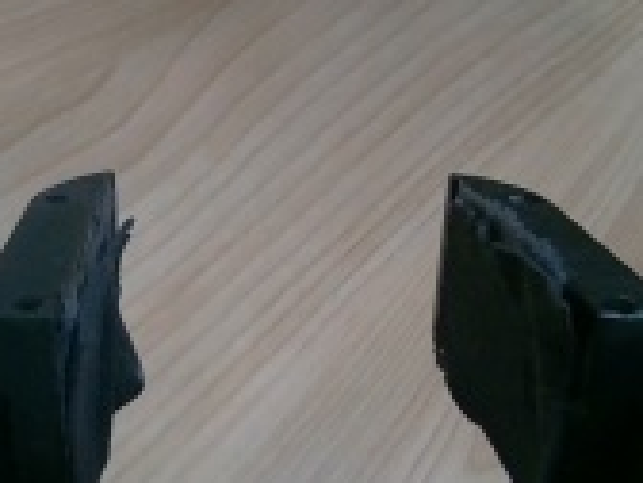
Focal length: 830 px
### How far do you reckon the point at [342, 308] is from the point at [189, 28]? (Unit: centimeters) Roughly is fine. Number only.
8

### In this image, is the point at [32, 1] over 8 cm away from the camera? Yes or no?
Yes.

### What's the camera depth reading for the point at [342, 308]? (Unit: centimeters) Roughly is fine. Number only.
21

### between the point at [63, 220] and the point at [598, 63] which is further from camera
point at [598, 63]

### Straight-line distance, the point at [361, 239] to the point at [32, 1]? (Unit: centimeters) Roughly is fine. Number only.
10

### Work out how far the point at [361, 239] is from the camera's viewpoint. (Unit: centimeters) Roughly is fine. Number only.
21

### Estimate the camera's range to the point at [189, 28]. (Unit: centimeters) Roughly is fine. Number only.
21

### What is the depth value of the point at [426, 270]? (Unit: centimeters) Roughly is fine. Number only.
22

